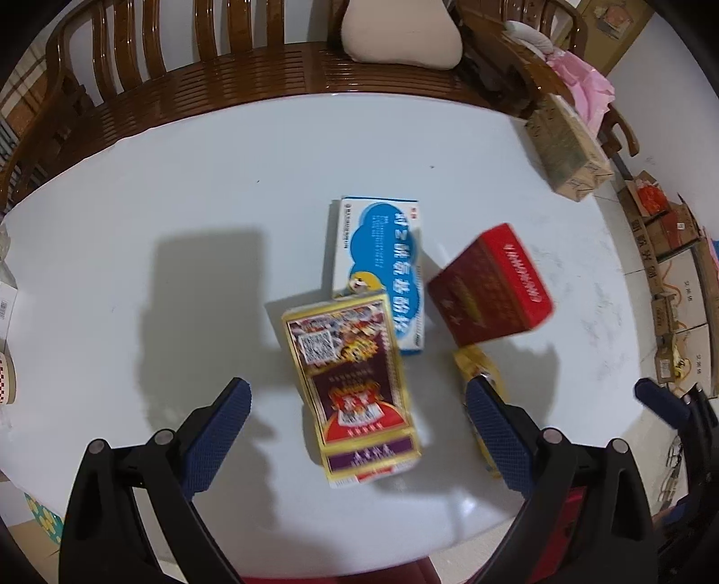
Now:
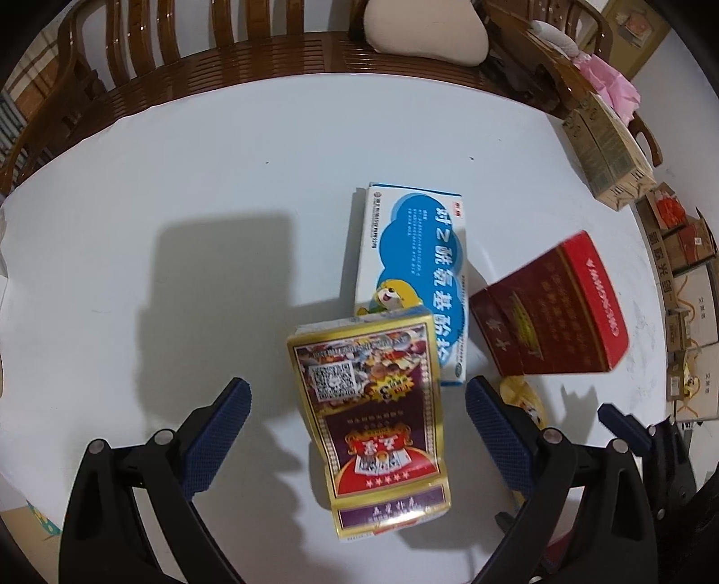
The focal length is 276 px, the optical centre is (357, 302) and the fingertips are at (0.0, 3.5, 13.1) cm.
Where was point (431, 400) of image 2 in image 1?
[393, 360]
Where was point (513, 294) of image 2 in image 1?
[456, 277]
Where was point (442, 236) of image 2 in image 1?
[400, 235]
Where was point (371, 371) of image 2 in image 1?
[344, 338]
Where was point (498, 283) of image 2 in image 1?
[445, 269]
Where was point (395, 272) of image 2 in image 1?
[363, 266]
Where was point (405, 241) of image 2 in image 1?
[370, 241]
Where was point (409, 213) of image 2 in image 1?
[373, 219]
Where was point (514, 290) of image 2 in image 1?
[456, 274]
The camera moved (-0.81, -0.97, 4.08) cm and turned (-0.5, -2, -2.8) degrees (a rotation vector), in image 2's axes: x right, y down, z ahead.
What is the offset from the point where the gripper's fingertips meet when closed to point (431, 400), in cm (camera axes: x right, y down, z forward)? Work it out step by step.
Same point in image 1: (393, 360)
Lens distortion: too large to triangulate
Depth ≈ 11.1 cm
Right of the camera ≈ 3.2 cm
Down from the camera ≈ 4.2 cm
Offset = (right, down, depth) - fingertips = (3.2, 4.2, 11.1) - (0.0, 3.5, 13.1) = (3.2, 0.7, -2.0) cm
Between the fingers? maybe
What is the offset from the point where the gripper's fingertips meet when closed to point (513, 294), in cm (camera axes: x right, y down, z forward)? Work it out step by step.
Same point in image 1: (456, 277)
Lens distortion: too large to triangulate
Depth ≈ 11.7 cm
Right of the camera ≈ 7.5 cm
Down from the camera ≈ -0.4 cm
Offset = (right, down, depth) - fingertips = (7.5, -0.4, 11.7) - (0.0, 3.5, 13.1) = (7.5, -3.9, -1.4) cm
Between the fingers? no
